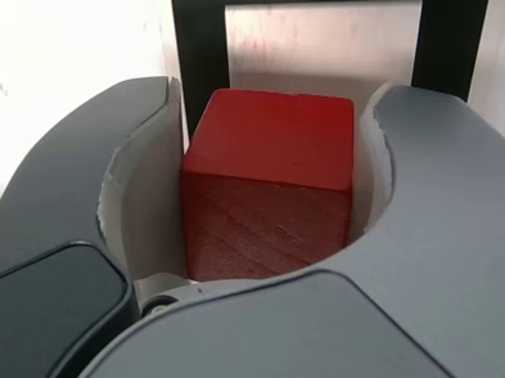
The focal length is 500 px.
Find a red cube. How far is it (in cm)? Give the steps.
Position in the image: (269, 157)
Endpoints: (181, 185), (351, 185)
Size in pixels = 351 - 181 = 170 px
Real size: about 3.8 cm
Depth = focal length * real size / size in pixels = 500 * 3.8 / 170 = 11.2 cm
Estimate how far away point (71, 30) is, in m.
0.19
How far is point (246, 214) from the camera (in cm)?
11.8
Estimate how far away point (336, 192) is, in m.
0.11
